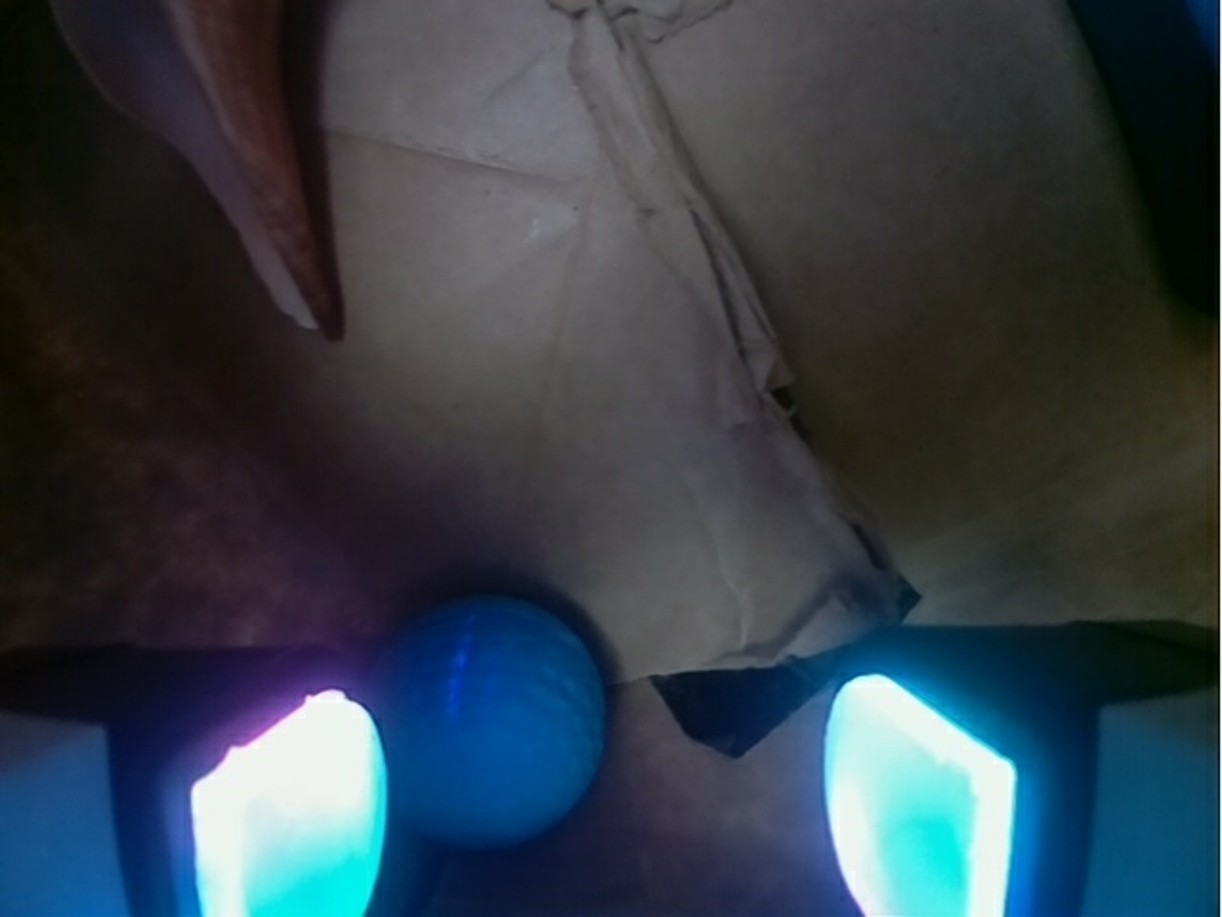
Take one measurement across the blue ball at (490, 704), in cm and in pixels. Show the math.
True size ≈ 3.9 cm
Edge pixels: (470, 598), (516, 841)
Size in the image = √((516 − 470)² + (841 − 598)²) = 247 px
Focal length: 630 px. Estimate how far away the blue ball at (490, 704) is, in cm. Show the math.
Depth = focal length × true size / size in the image = 630 × 3.9 / 247 = 9.9 cm
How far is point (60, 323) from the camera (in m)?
0.094
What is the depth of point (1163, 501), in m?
0.099
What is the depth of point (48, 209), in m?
0.092
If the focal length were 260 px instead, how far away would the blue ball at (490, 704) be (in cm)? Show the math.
Depth = focal length × true size / size in the image = 260 × 3.9 / 247 = 4.1 cm
